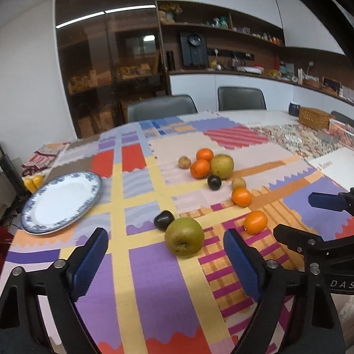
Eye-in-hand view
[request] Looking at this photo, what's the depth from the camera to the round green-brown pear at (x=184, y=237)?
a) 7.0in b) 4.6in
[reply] a) 7.0in
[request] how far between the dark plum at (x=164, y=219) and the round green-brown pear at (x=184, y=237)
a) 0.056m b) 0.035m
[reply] a) 0.056m
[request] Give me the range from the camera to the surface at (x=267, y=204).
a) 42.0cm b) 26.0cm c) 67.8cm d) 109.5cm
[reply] b) 26.0cm
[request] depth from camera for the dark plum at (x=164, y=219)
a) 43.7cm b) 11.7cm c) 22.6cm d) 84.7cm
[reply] c) 22.6cm
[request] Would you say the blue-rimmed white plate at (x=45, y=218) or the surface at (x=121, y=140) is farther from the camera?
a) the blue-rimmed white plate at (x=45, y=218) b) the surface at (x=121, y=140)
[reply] b) the surface at (x=121, y=140)
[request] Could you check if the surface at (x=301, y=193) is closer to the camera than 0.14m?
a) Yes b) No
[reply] b) No
